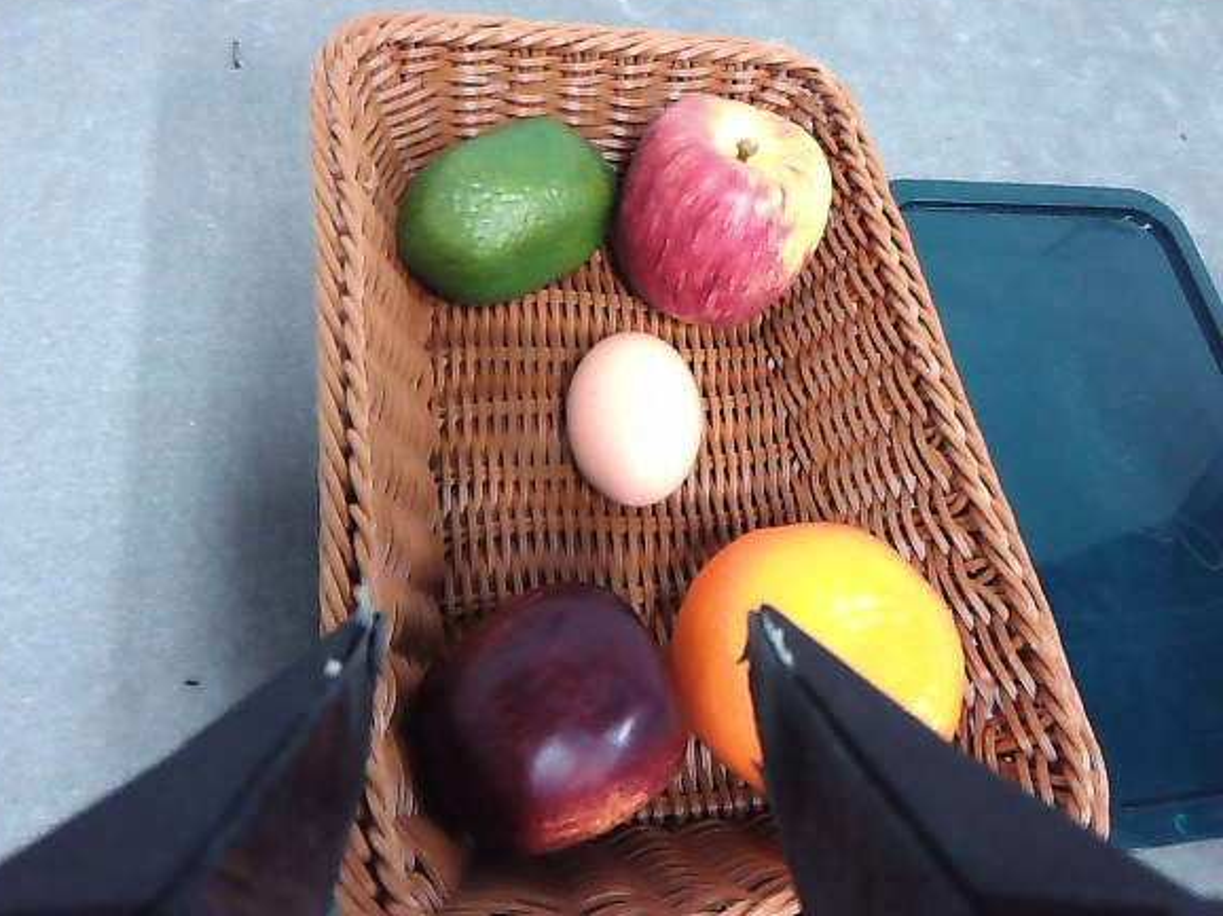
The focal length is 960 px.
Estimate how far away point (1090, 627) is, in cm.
34.5
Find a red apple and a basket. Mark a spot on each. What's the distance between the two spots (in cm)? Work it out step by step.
Red apple: pixel (726, 195), depth ~ 30.4 cm
Basket: pixel (458, 504), depth ~ 30.8 cm
Offset in the image plane ~ 13.0 cm
Depth offset = 30.8 - 30.4 = 0.4 cm
Straight-line distance = sqrt(offset in the image plane**2 + depth offset**2) = sqrt(13.0**2 + 0.4**2) = 13.0 cm
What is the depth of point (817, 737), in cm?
9.7
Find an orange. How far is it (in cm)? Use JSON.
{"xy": [834, 578], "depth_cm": 25.6}
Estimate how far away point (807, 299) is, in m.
0.355
